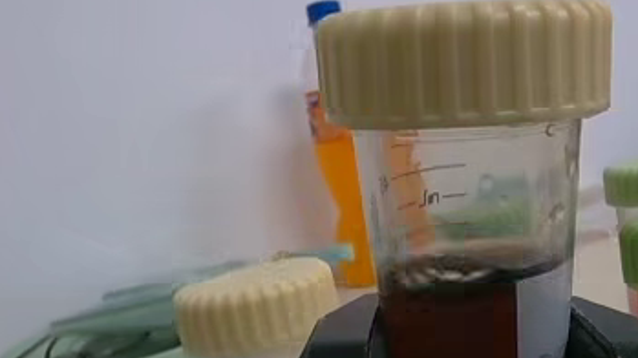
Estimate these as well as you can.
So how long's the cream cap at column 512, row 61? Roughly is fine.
approx. 3 cm
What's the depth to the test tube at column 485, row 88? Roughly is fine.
approx. 7 cm
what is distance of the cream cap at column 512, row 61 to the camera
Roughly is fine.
approx. 7 cm
